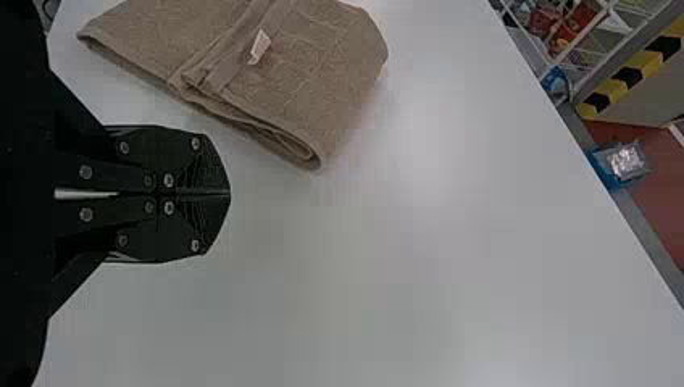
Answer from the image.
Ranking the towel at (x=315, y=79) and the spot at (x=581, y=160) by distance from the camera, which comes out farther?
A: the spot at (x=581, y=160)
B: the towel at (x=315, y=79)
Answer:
A: the spot at (x=581, y=160)
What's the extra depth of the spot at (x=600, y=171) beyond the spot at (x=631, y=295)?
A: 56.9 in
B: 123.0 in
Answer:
A: 56.9 in
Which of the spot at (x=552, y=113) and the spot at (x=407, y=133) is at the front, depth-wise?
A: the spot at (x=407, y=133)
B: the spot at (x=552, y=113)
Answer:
A: the spot at (x=407, y=133)
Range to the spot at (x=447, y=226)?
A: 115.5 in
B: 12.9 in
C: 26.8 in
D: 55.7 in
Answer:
B: 12.9 in
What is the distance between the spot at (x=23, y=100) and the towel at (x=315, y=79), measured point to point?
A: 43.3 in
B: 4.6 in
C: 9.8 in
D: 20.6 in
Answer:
C: 9.8 in
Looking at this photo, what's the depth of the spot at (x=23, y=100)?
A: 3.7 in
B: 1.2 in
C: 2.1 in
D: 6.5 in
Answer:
A: 3.7 in
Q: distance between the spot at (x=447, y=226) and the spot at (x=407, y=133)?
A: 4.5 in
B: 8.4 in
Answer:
A: 4.5 in
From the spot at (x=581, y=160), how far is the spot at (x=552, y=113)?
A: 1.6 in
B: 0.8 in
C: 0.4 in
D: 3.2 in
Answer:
D: 3.2 in
